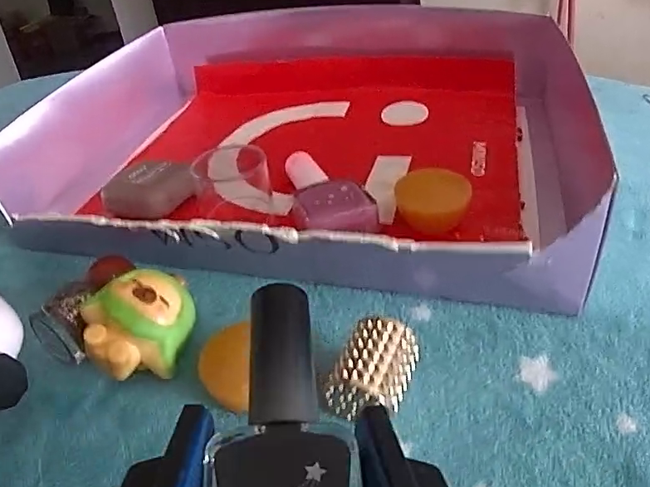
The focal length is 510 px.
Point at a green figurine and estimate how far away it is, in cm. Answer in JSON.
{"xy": [139, 319], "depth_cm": 18.3}
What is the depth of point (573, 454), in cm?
14.1
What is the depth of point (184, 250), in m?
0.22
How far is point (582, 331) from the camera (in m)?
0.17
